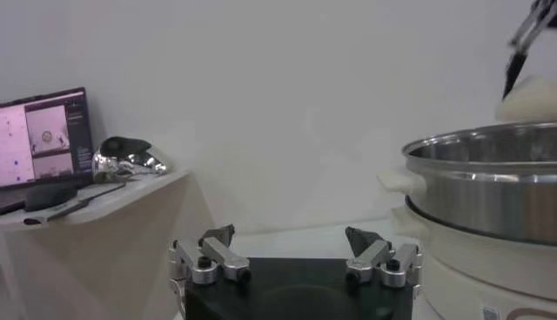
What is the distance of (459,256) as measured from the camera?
0.309m

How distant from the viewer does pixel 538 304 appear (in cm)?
26.0

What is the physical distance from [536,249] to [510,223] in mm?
26

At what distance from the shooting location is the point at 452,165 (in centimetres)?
28.8

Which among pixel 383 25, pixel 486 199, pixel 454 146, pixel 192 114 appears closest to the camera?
pixel 486 199

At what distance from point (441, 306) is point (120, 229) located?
0.816 m

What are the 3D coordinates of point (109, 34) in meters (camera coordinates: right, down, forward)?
(-0.455, -0.338, 0.755)

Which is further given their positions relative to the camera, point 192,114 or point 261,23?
point 192,114

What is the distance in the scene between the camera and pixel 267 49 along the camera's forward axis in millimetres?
698

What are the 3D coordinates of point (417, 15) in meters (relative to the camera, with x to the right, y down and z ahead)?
(0.310, -0.329, 0.640)

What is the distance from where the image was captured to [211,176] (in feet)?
2.505

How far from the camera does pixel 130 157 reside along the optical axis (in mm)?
691

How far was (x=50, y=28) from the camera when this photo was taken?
0.779 meters

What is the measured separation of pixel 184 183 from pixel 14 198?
14.30 inches

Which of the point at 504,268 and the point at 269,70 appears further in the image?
the point at 269,70

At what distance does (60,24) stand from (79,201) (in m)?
0.577

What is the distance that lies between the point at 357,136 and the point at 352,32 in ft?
0.799

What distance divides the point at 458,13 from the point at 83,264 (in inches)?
47.61

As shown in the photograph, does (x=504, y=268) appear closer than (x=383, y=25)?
Yes

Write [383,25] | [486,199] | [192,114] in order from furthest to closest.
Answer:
[192,114] > [383,25] > [486,199]

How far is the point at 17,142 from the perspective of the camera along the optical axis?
79.3cm

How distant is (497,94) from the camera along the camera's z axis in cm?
63.7

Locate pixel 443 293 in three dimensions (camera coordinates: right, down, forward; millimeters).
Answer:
(201, 162, 348)
